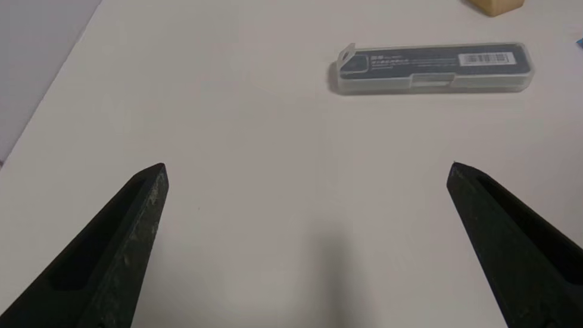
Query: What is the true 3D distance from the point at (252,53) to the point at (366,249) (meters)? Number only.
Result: 0.192
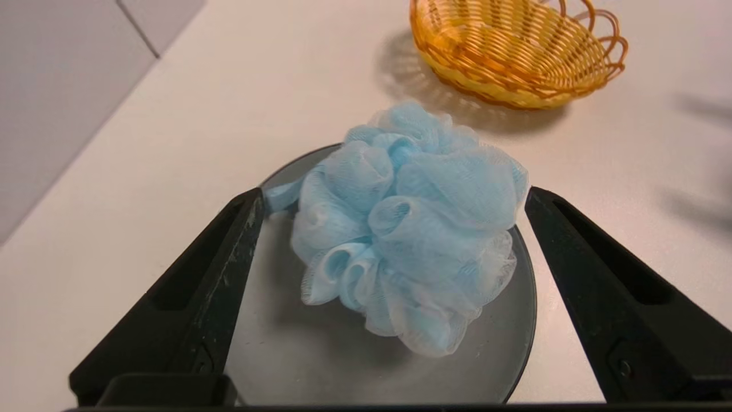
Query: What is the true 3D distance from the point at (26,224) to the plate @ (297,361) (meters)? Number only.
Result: 0.262
